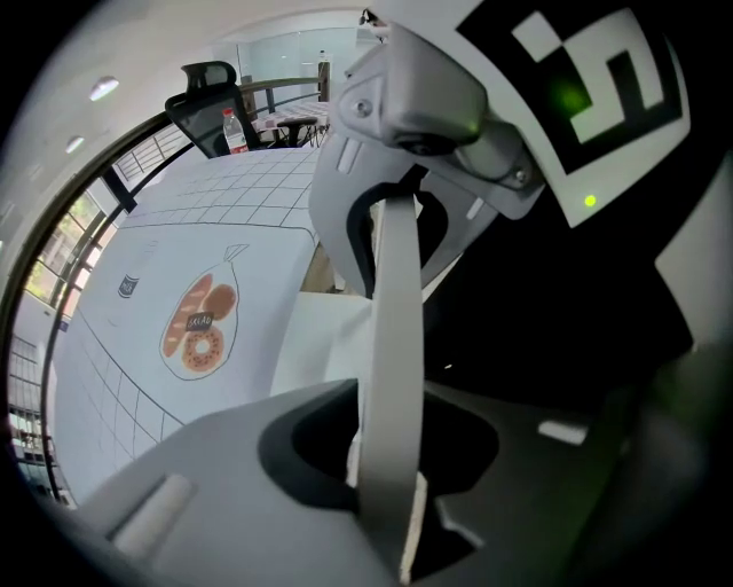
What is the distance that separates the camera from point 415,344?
0.238 ft

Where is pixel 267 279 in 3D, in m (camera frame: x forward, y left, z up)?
(0.203, 0.133, 0.018)

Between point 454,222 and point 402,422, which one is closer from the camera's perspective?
point 402,422

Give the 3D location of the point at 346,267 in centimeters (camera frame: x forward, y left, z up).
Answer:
(11.1, 1.6, 1.7)

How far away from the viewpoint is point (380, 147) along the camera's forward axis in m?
0.057

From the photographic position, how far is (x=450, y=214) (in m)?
0.081

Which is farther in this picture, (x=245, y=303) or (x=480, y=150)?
(x=245, y=303)

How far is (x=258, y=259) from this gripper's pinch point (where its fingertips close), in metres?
0.219

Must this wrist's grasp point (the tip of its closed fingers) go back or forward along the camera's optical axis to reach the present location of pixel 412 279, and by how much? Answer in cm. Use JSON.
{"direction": "back", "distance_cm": 2.3}

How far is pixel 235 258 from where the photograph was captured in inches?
8.34

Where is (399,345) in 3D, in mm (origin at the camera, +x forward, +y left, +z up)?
(72, -12, -22)

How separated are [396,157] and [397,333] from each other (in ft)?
0.248

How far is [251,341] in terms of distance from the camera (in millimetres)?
166

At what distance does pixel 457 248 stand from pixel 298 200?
0.981ft

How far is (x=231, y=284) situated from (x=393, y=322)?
226mm

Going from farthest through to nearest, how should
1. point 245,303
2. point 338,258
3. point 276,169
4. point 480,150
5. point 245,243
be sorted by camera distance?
point 276,169 → point 245,243 → point 245,303 → point 338,258 → point 480,150

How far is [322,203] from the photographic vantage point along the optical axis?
0.077 metres

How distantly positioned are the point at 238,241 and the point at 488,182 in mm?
309

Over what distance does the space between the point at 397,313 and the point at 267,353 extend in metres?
0.158

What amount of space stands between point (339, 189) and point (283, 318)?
6.26 inches

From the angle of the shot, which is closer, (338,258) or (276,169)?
(338,258)

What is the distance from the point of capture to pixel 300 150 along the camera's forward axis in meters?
0.396

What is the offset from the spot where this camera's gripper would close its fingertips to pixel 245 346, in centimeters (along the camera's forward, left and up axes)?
(5.2, 14.6, -0.5)

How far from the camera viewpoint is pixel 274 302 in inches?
7.48

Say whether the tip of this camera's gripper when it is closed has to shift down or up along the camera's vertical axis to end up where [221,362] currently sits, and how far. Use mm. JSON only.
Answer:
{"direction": "down", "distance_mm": 24}

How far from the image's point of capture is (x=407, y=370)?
67 millimetres

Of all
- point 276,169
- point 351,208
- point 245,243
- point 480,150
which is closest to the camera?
point 480,150
